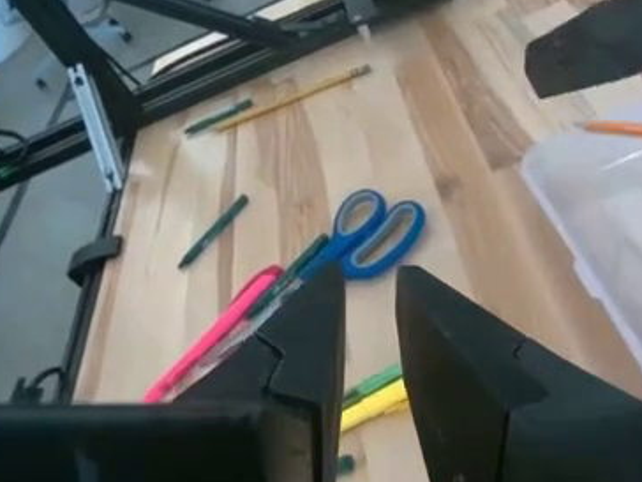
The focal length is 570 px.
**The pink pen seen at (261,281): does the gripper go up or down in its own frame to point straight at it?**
down

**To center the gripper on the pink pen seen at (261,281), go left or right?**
left

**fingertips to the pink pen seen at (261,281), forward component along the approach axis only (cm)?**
29.0

